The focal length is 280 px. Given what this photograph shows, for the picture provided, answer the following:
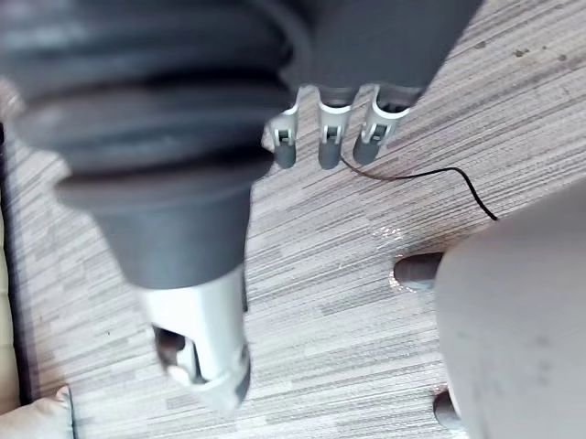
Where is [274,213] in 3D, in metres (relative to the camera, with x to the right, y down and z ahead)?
(-0.027, -0.038, 0.644)

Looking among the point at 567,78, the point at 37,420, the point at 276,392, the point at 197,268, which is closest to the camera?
the point at 197,268

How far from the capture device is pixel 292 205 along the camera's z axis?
0.628 metres

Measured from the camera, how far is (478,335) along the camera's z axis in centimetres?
15.7

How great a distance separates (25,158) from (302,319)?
4.261ft

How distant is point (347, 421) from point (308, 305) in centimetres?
24.0

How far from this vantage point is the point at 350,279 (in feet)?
1.872

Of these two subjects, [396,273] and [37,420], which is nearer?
[396,273]

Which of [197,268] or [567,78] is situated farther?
[567,78]

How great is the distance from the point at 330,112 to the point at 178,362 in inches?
4.77

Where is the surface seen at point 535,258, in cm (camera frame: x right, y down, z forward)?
(12.0, 1.4, 13.2)

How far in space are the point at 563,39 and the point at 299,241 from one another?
57.7 cm

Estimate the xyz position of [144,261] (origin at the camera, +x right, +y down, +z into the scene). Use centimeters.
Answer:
(-2.5, 0.6, 4.9)

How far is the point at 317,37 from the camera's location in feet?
0.160

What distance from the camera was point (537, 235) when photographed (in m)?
0.136

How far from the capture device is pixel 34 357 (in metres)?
0.958

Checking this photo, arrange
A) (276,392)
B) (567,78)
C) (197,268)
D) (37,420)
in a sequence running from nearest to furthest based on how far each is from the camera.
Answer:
(197,268) < (567,78) < (276,392) < (37,420)

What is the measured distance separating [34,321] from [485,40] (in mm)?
1506

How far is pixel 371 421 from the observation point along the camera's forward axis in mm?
539

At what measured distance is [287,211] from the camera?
0.631 m

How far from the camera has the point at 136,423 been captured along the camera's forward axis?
0.769 meters

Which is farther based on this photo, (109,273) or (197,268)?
(109,273)

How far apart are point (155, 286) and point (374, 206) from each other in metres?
0.546
